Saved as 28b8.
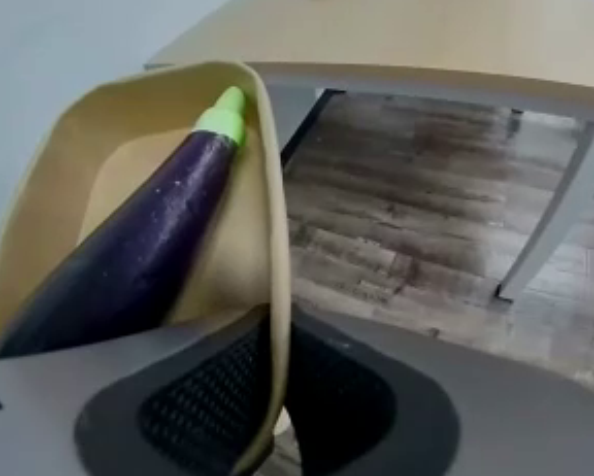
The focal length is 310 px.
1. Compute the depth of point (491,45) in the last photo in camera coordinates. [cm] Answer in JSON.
{"estimate_cm": 34}
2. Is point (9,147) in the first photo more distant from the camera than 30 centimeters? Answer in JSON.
{"estimate": true}
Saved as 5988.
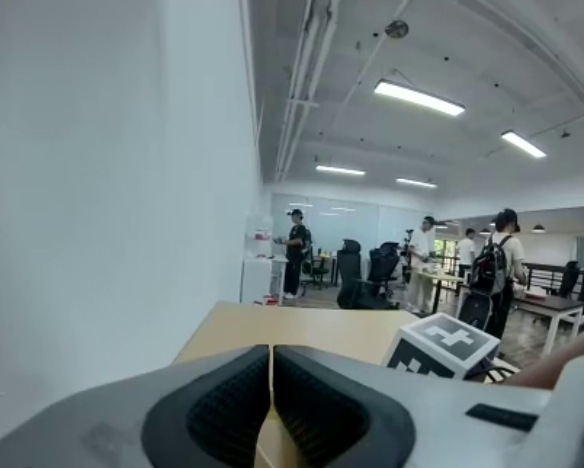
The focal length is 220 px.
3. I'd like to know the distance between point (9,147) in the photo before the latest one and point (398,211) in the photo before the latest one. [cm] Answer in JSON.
{"estimate_cm": 112}
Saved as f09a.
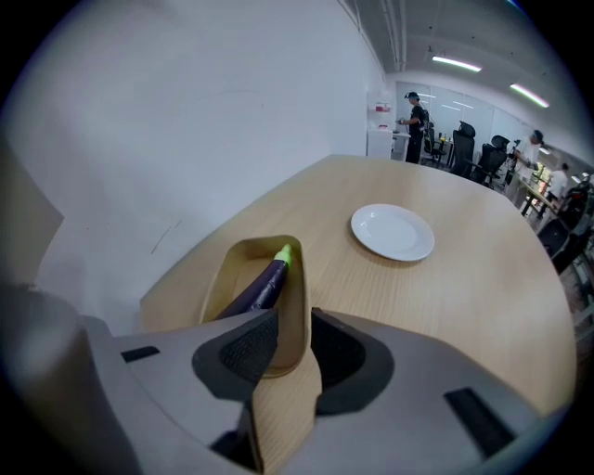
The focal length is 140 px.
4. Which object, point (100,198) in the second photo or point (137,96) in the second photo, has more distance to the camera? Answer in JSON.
{"estimate": "point (137,96) in the second photo"}
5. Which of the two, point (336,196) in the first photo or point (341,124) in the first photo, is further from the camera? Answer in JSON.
{"estimate": "point (341,124) in the first photo"}
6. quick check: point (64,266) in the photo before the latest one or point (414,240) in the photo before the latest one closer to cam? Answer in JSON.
{"estimate": "point (64,266) in the photo before the latest one"}
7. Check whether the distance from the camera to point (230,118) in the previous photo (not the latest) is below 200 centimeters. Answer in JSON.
{"estimate": true}
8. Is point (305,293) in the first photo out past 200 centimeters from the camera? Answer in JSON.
{"estimate": false}
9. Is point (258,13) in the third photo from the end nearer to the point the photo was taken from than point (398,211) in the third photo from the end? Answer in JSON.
{"estimate": true}
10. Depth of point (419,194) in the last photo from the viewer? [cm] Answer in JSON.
{"estimate_cm": 30}
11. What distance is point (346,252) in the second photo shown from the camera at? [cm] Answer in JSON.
{"estimate_cm": 250}
